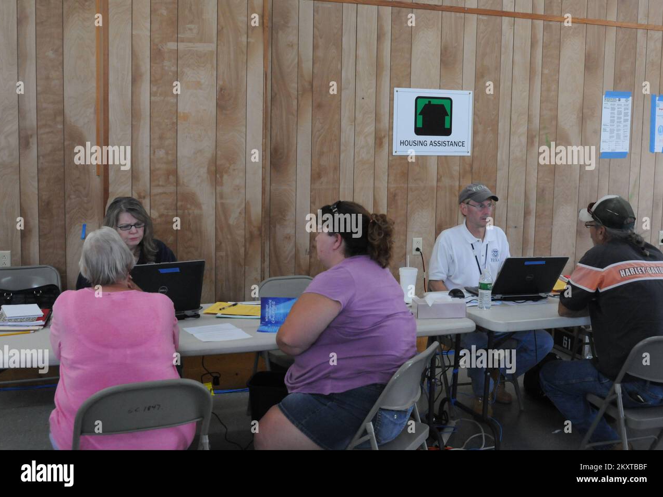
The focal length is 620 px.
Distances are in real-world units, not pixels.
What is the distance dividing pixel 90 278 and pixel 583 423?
2.58 metres

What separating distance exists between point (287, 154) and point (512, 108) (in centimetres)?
194

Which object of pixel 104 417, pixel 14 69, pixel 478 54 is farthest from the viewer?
pixel 478 54

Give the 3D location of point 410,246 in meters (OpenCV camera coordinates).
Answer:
(0.63, -0.01, 4.94)

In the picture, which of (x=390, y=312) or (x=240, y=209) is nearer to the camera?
(x=390, y=312)

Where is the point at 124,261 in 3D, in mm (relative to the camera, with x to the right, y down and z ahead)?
(-801, 49, 2403)

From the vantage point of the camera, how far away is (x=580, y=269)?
3.11 metres

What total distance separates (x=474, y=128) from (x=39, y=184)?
128 inches

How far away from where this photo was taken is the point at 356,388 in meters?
2.46

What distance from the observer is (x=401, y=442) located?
255 cm

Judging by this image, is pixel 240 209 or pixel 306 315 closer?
pixel 306 315

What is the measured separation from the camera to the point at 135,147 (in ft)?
13.5

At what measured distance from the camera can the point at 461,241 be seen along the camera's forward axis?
4118 millimetres

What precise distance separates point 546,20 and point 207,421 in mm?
4359

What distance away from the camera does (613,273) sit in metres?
2.98

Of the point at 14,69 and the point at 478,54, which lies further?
the point at 478,54

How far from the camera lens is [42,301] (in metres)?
3.44

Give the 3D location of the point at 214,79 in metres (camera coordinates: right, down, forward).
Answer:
(-0.79, -1.15, 4.21)

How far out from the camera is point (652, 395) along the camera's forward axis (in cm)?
288

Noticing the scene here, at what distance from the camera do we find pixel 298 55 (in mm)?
4489

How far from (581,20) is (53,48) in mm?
4092

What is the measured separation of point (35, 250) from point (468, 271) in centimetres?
286

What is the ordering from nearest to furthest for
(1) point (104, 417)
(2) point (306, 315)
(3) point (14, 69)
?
(1) point (104, 417) → (2) point (306, 315) → (3) point (14, 69)
